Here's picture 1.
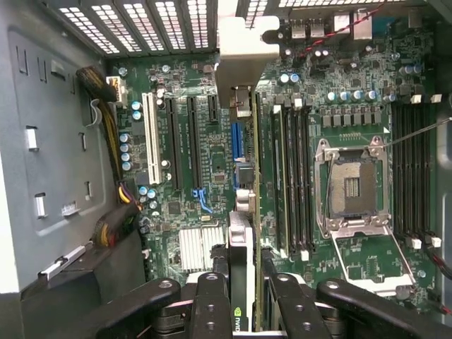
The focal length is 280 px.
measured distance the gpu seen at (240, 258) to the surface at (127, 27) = 18.6 cm
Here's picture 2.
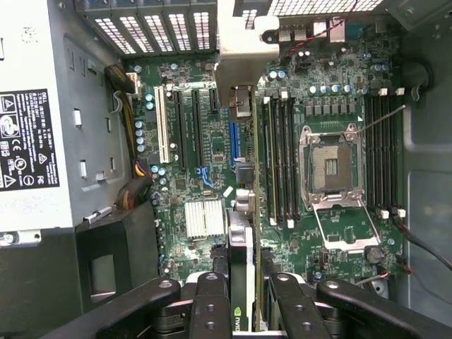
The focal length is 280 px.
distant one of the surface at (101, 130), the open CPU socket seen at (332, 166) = the open CPU socket seen at (332, 166)
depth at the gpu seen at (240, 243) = 13.1 cm
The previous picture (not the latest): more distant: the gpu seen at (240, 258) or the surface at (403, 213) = the surface at (403, 213)
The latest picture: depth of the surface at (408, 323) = 7.7 cm
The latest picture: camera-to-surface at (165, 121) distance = 31.8 cm
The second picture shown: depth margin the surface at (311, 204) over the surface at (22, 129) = 15.3 cm
